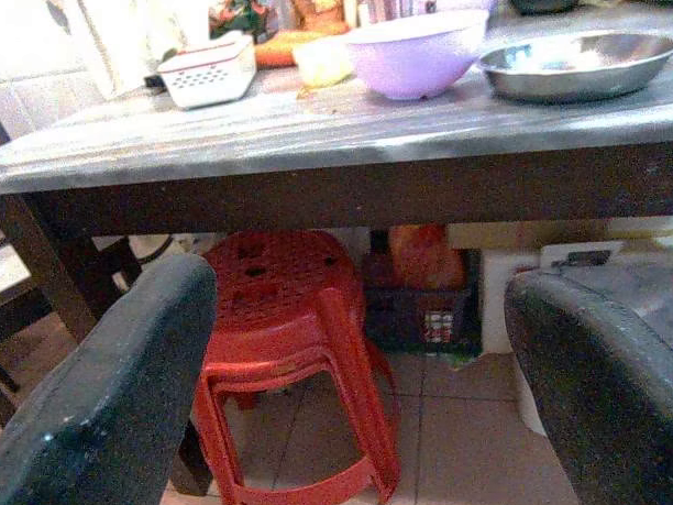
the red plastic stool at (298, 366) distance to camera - 622 millimeters
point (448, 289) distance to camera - 1013 millimeters
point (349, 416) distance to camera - 703 millimeters
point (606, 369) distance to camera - 68 millimeters
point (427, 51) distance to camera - 391 millimeters
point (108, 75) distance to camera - 1045 millimeters
